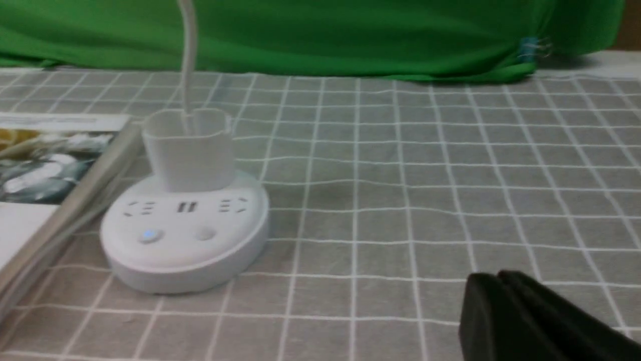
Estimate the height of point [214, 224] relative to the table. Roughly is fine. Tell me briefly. It's 3 cm up.
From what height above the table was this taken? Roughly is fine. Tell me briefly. The camera is at 29 cm.
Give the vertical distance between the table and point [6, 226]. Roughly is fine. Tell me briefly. It's 4 cm up.
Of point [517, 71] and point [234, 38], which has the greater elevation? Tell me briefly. Point [234, 38] is higher.
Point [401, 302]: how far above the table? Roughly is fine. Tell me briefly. It's 0 cm up.
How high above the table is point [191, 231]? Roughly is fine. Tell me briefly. It's 3 cm up.
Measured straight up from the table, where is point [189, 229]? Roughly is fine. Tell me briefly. Its height is 3 cm.
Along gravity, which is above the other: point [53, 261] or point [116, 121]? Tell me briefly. Point [116, 121] is higher.
